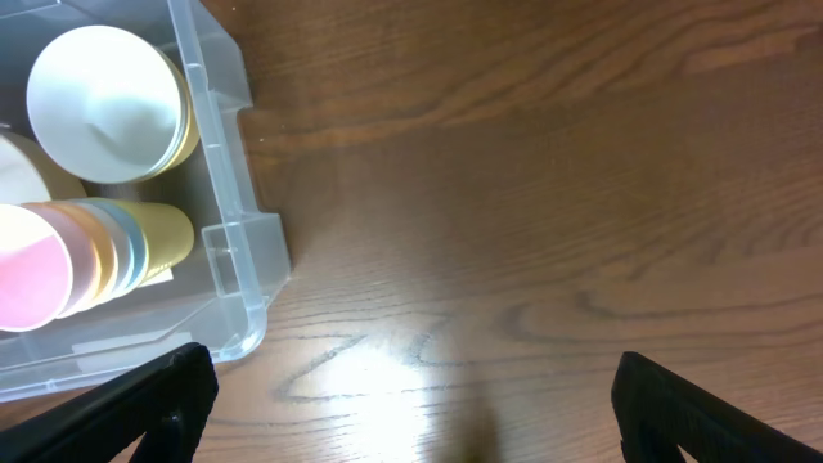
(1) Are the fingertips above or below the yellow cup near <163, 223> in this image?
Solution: Below
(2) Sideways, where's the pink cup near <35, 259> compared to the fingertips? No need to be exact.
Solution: 0.22 m left
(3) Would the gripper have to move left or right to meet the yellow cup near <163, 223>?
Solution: Left
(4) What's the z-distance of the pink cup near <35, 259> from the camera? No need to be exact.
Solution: 0.24 m
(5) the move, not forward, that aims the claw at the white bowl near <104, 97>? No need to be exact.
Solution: 0.25 m left, then 0.03 m up
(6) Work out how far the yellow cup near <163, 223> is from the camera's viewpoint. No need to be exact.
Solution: 0.35 m
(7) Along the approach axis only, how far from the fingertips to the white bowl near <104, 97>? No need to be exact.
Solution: 0.28 m
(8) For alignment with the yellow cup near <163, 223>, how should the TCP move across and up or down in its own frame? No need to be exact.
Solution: 0.21 m left, then 0.07 m down
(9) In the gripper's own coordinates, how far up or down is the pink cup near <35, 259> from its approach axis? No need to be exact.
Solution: 0.05 m down
